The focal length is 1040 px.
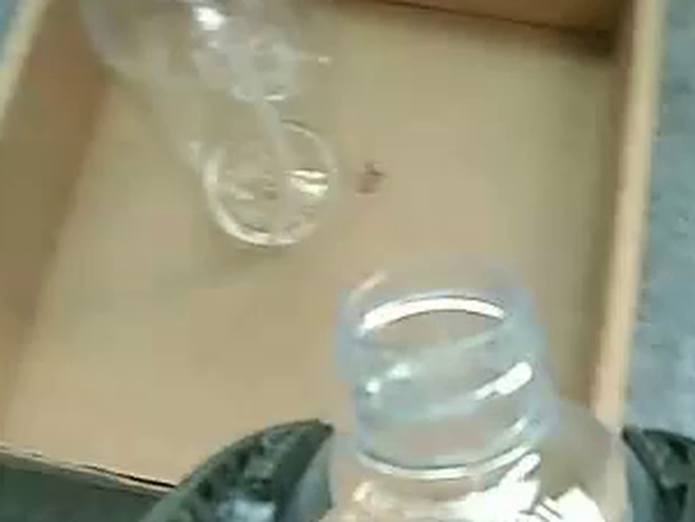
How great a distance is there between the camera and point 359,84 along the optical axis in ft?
0.98

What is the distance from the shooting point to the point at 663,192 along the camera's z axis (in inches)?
10.86

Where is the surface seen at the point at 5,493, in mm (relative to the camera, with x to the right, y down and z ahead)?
(-81, 56, 269)

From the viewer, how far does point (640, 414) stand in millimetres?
253

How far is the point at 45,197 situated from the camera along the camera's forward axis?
0.928 feet

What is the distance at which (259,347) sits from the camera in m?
0.27

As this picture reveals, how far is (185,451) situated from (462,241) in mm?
88

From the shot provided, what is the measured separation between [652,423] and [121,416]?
132mm

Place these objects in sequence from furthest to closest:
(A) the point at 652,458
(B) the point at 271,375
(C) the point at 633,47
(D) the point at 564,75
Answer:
(D) the point at 564,75, (B) the point at 271,375, (C) the point at 633,47, (A) the point at 652,458

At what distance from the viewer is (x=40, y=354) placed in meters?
0.28

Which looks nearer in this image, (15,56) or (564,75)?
(15,56)

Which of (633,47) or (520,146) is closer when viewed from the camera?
(633,47)

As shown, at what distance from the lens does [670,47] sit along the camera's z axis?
0.960 ft

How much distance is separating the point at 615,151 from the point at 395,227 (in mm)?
62

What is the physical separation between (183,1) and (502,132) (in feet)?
0.37

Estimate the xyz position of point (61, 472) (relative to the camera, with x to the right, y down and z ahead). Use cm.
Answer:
(-6.6, 5.0, 26.0)

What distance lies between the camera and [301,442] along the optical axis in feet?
0.39
